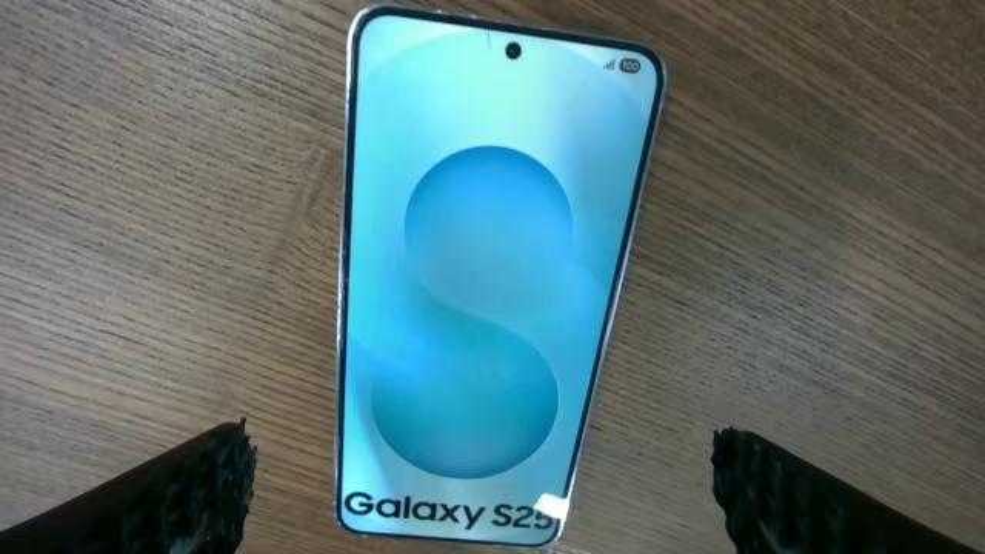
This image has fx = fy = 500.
In the wrist camera view, aligning the jaws with the phone @ (504, 113) takes a move of 0.1in right and 2.2in up.
Along the tool axis, the phone @ (504, 113) sits beyond the tool tip by 2.0in.
